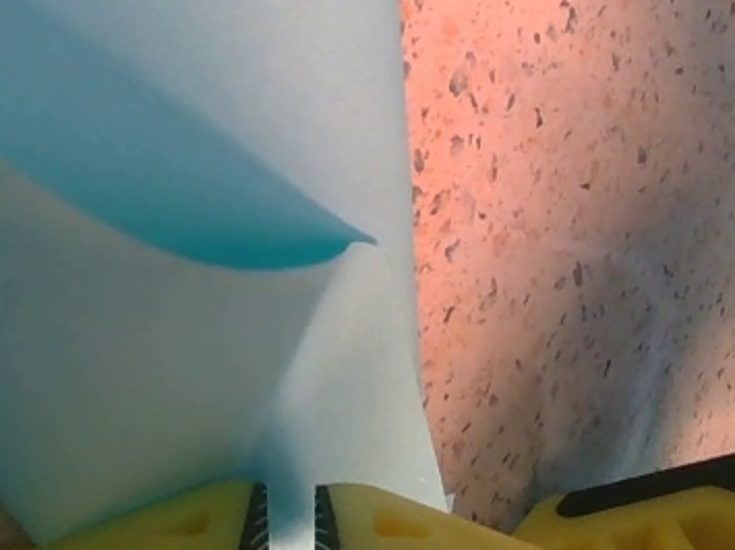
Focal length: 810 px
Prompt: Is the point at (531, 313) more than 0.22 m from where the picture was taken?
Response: No

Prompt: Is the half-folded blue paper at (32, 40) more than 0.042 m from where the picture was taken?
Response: Yes

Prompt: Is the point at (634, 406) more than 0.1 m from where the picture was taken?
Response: Yes

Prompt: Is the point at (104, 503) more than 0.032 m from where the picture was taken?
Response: Yes

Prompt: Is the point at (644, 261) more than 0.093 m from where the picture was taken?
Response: Yes

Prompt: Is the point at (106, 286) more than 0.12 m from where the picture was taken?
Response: No

